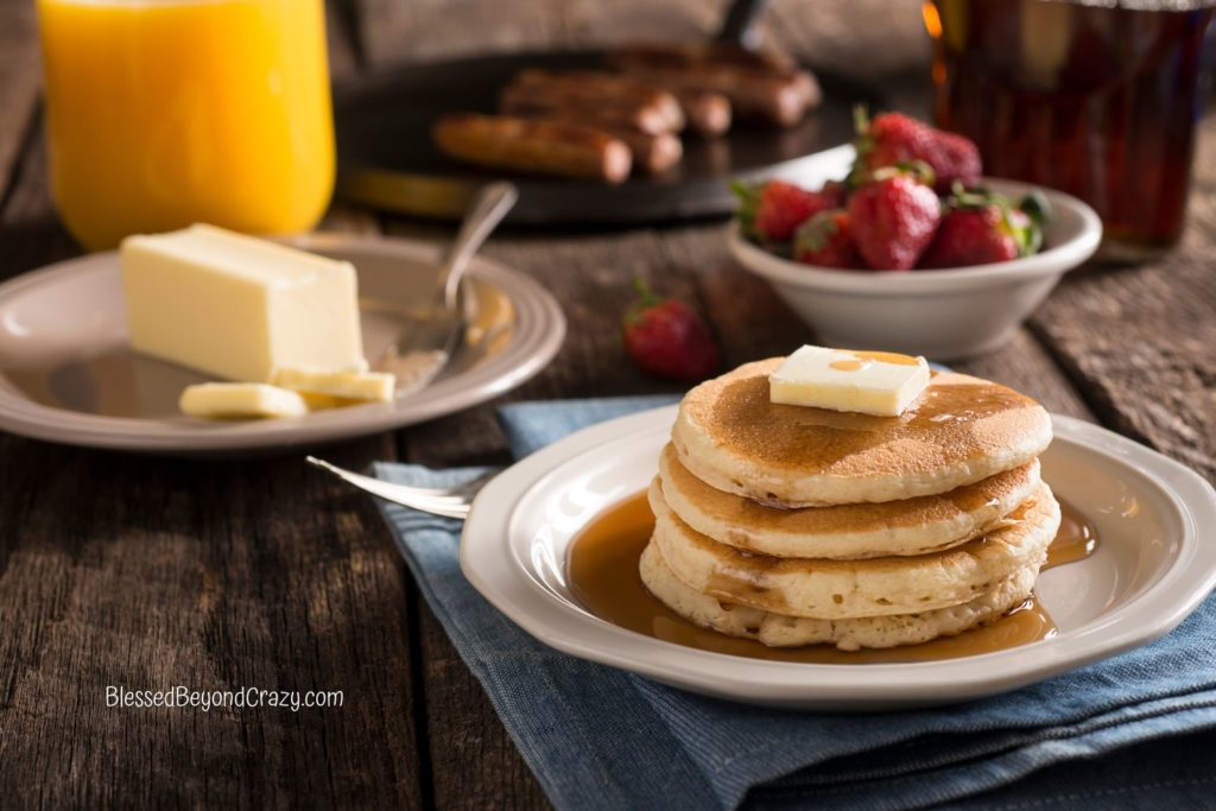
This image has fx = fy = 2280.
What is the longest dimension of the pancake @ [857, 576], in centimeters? 9.6 centimetres.
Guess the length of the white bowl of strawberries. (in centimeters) 12.9 centimetres.
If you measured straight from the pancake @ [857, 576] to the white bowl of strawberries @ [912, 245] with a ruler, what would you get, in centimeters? 23.7 centimetres.
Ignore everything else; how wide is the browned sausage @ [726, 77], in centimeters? 2.2 centimetres.
